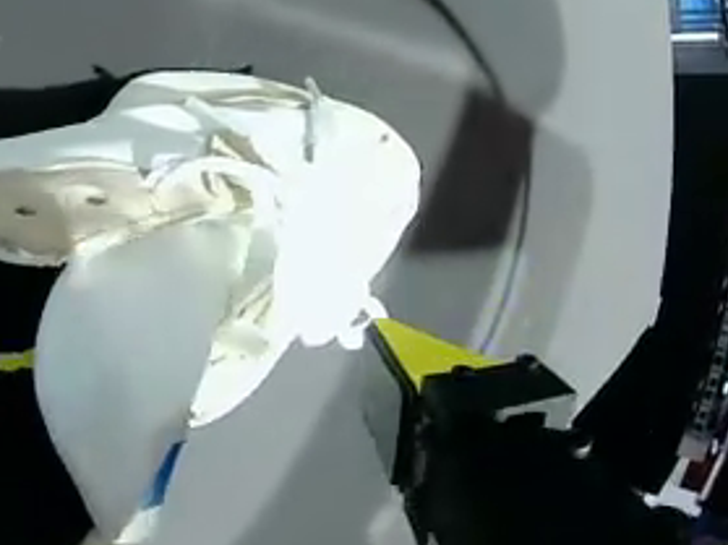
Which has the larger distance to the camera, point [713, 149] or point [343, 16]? point [713, 149]
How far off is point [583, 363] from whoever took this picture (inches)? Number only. 22.6
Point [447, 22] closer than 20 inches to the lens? yep
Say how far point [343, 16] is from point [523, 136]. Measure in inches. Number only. 7.3
